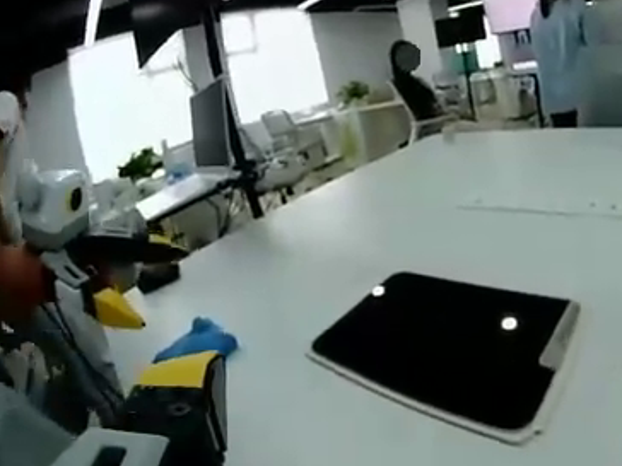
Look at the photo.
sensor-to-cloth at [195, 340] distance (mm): 412
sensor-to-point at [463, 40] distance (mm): 3339
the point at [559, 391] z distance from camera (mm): 200
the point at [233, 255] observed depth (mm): 696
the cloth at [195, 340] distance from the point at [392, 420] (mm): 260
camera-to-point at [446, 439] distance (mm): 212
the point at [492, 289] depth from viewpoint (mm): 335
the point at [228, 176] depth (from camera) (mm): 897
